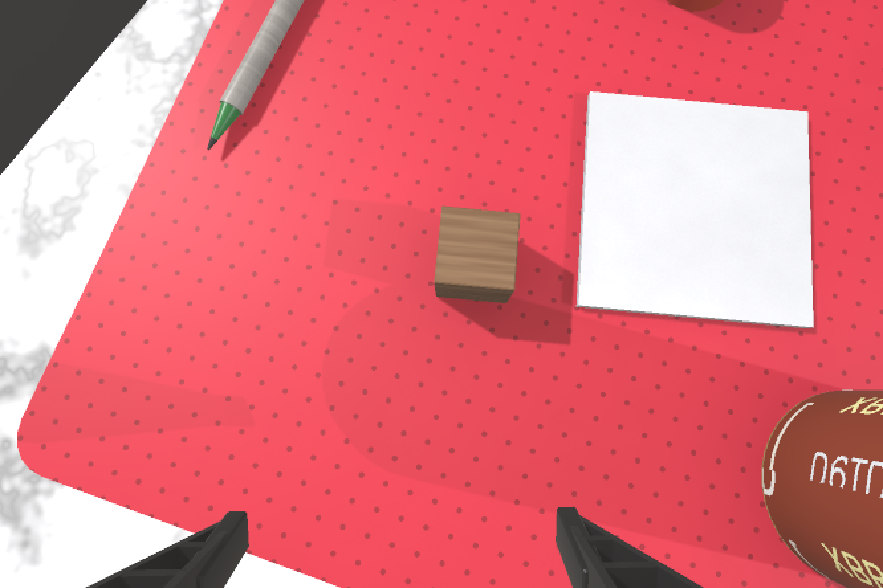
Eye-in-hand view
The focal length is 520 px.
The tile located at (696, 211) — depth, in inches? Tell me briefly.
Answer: Maybe 8.9 in.
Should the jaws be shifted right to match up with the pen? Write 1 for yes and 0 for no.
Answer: 0
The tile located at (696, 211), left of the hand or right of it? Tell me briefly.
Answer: Going by the photo, right.
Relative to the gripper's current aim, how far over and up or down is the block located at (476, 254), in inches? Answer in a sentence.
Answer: Correction is 0.9 in to the right and 2.7 in up.
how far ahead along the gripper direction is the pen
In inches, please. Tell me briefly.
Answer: Around 4.5 in forward.
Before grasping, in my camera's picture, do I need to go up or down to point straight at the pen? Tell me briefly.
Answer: Up, toward the pen.
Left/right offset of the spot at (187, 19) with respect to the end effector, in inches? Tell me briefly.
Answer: Maybe 4.2 in to the left.
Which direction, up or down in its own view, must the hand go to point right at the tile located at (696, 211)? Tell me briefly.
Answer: Up, toward the tile located at (696, 211).
